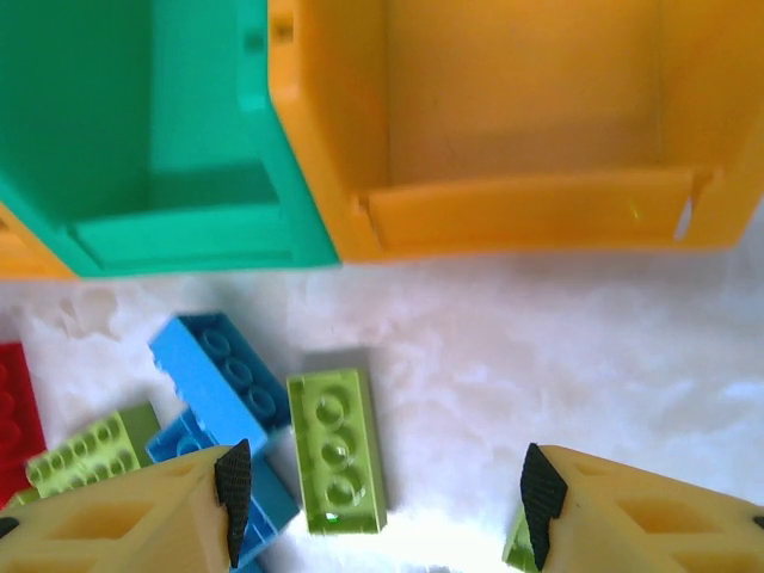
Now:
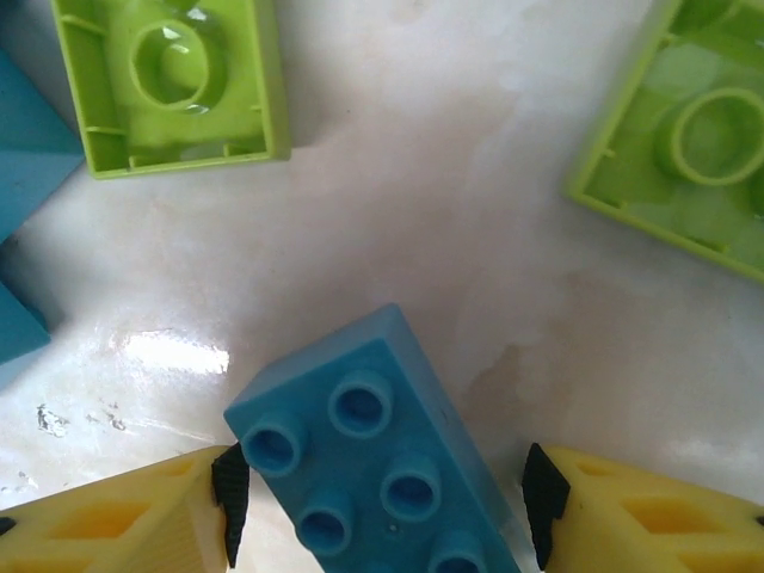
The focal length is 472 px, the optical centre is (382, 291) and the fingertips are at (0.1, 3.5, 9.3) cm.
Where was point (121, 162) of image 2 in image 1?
[319, 527]
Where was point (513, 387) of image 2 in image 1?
out of view
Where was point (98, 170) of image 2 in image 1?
[309, 529]
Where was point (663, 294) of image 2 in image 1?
out of view
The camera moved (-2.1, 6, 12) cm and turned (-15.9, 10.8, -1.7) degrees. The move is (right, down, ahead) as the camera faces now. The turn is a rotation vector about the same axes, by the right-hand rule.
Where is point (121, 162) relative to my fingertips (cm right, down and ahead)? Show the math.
Match in image 1: (319, 527)
Lens distortion: small
Without the rotation = (319, 527) rotated by (15.9, -10.8, 1.7) degrees = (230, 383)
Parallax in y = 383 − 162 = 221 px
Pixels from centre = 383 − 291 = 92 px
Depth = (focal length × move down − pixels from centre × move ahead) ÷ parallax = (472 × 6 − 92 × 12) ÷ 221 = (2832 − 1104) ÷ 221 = 1728 ÷ 221 = 7.8 cm
Right of the camera = (x − centre x) × depth ÷ focal length = (121 − 382) × 7.8 ÷ 472 = -4.3 cm
Down from the camera = (y − centre y) × depth ÷ focal length = (162 − 291) × 7.8 ÷ 472 = -2.1 cm
Offset = (right, down, depth) − fingertips = (-4.3, -2.1, 7.8) − (0.1, 3.5, 9.3) = (-4.4, -5.6, -1.5) cm
Between the fingers? no
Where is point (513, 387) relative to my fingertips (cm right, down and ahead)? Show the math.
Match in image 1: out of view, so can't triangulate
Depth ≈ 9.1 cm
Right of the camera = (x − centre x) × depth ÷ focal length = (513 − 382) × 9.1 ÷ 472 = 2.5 cm
Down from the camera = (y − centre y) × depth ÷ focal length = (387 − 291) × 9.1 ÷ 472 = 1.9 cm
Offset = (right, down, depth) − fingertips = (2.5, 1.9, 9.1) − (0.1, 3.5, 9.3) = (2.4, -1.6, -0.2) cm
Between the fingers? maybe
